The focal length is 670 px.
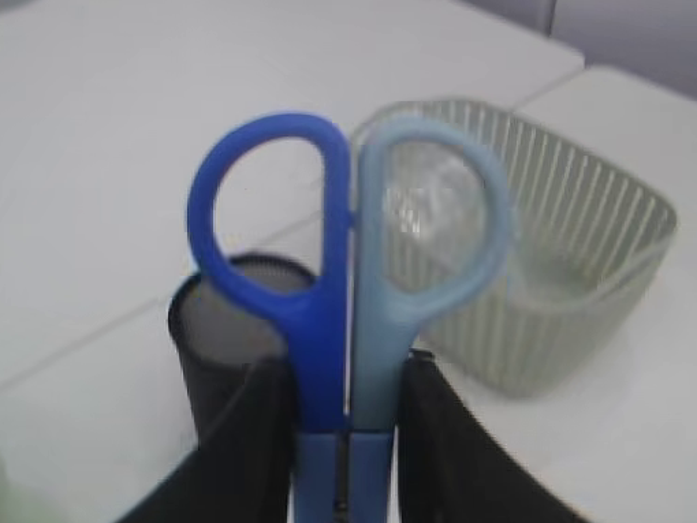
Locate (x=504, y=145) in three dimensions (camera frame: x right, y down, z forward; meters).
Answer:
(0.122, -0.091, 0.524)

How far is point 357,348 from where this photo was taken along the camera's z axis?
112 mm

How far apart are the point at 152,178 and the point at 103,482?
0.297m

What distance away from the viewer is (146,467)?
396mm

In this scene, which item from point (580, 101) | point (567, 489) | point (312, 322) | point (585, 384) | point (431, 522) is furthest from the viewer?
point (580, 101)

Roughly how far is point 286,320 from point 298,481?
1.16 inches

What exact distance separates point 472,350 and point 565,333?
0.062 meters

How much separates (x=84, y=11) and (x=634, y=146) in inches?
27.46

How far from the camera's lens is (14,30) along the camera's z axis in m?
0.834

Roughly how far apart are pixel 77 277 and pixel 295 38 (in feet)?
1.422

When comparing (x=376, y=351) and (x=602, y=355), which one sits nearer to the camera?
(x=376, y=351)

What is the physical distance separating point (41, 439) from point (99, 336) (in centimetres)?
8.1

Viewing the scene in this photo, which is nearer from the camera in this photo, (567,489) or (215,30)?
(567,489)

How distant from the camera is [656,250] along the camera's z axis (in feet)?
1.316

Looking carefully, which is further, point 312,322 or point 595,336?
point 595,336

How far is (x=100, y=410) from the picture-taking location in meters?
0.424

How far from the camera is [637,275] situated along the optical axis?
399mm

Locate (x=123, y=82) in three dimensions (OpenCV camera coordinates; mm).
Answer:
(-249, -198, 734)

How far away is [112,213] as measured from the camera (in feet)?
1.860

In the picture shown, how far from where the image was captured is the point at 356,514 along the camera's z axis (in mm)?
120

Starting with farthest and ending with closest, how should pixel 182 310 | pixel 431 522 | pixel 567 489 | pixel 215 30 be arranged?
pixel 215 30 → pixel 567 489 → pixel 182 310 → pixel 431 522

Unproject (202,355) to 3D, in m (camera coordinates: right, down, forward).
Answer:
(-0.072, 0.046, 0.333)

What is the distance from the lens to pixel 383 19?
2.756 feet
